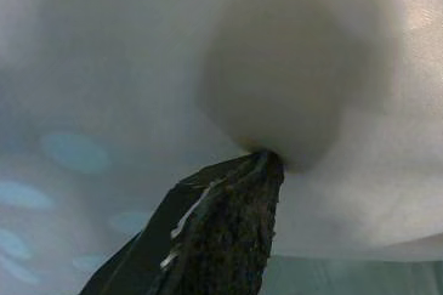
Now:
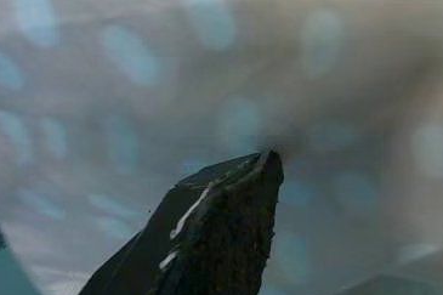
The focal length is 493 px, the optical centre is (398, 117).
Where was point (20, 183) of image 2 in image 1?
out of view
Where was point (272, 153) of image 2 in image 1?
on the gripper
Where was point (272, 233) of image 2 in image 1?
on the gripper
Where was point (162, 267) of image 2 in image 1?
on the gripper
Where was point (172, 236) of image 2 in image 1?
on the gripper
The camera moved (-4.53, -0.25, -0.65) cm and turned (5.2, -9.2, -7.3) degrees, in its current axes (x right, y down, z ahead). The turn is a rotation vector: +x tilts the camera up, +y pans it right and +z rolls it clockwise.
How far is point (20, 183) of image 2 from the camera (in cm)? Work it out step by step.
Same point in image 1: out of view, so can't triangulate
Estimated depth: about 12.8 cm
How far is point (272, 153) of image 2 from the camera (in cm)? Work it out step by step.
Same point in image 1: it moves with the camera, so can't triangulate
Estimated depth: about 10.4 cm
